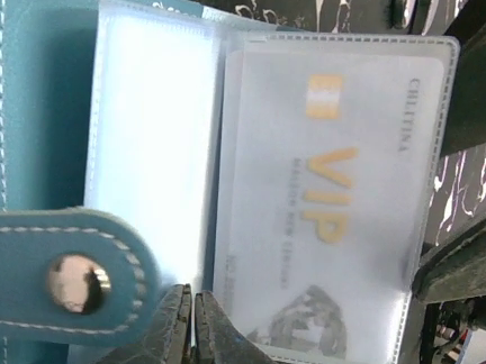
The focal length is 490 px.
Measured across, the pale plastic card seen at (334,98) comes to 57 mm.
The actual length of the pale plastic card seen at (334,98) is close to 94 mm.
In the real scene, the card holder seen at (12,221) and the pale plastic card seen at (334,98) are separated by 88 mm, point to point.
Out of the pale plastic card seen at (334,98) and the card holder seen at (12,221), closest to the camera is the card holder.
